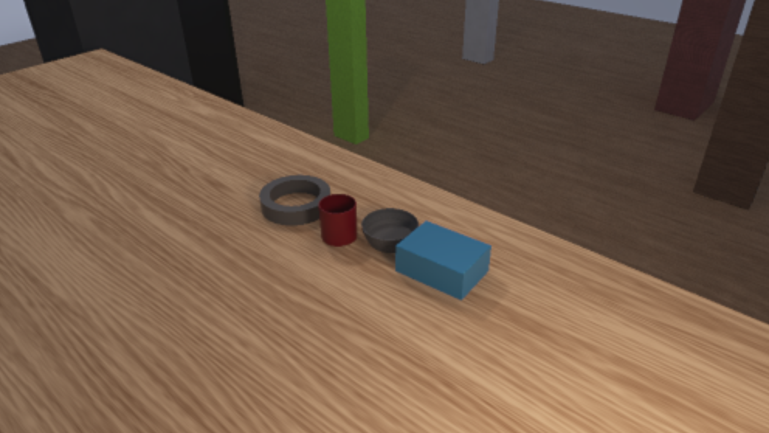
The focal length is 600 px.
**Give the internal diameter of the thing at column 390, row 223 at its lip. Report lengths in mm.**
About 76 mm

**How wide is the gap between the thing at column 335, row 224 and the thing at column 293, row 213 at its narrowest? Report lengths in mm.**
About 27 mm

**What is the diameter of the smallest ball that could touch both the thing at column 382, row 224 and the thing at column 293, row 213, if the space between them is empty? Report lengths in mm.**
About 76 mm

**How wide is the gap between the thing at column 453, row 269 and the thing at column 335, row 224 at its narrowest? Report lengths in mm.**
About 85 mm

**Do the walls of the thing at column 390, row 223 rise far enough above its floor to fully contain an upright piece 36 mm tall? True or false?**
False

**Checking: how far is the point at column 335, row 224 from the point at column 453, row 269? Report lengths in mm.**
About 180 mm

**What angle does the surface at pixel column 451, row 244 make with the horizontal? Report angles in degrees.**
About 0°

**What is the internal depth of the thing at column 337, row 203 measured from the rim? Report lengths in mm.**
About 49 mm

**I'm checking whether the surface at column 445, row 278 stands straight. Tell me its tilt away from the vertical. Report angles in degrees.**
About 0°

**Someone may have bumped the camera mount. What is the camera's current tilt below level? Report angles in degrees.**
About 33°

